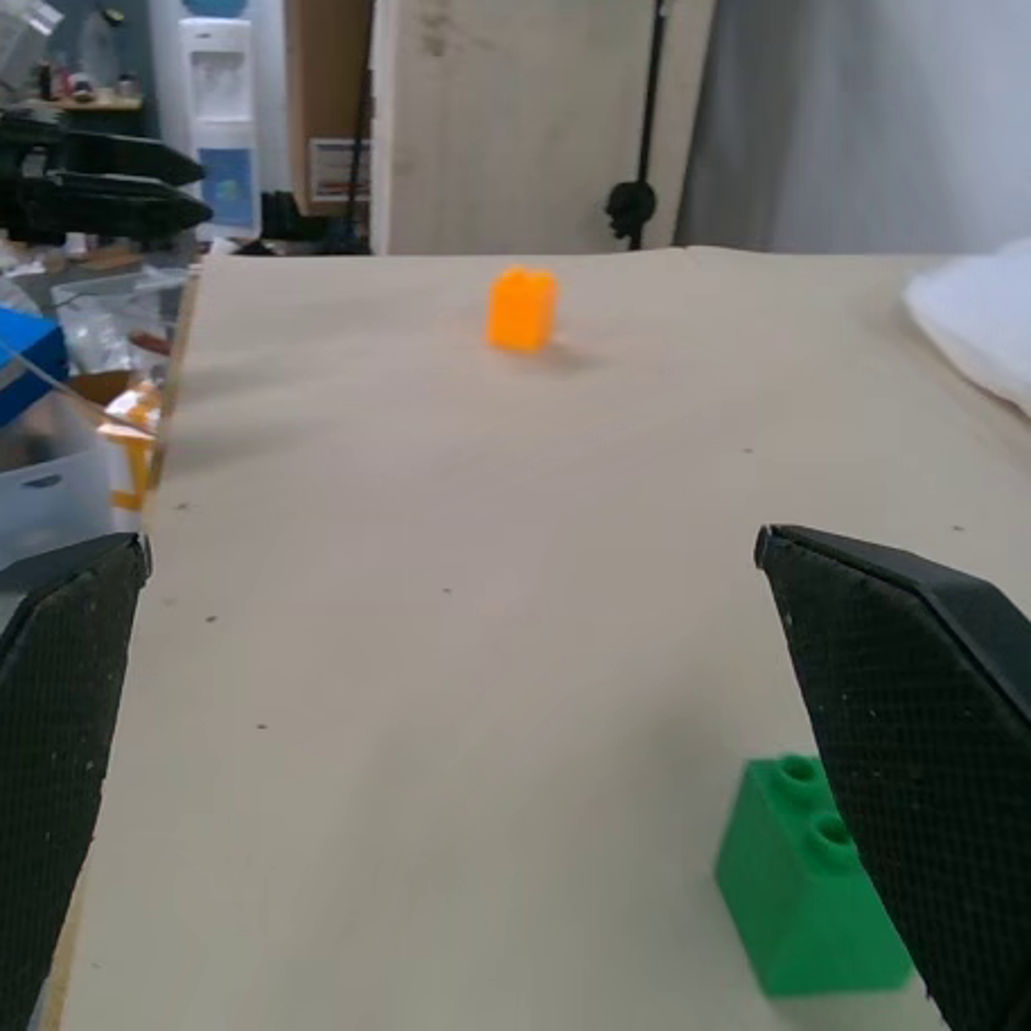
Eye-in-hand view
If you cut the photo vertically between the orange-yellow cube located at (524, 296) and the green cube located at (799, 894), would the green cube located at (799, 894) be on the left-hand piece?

No.

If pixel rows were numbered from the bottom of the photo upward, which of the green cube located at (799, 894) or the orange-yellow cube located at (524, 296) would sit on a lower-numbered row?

The green cube.

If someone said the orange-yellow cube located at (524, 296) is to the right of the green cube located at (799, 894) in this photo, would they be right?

No.

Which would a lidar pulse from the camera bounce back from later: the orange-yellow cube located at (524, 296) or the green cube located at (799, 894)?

The orange-yellow cube.

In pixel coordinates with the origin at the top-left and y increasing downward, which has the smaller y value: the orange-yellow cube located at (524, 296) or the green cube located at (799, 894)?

The orange-yellow cube.

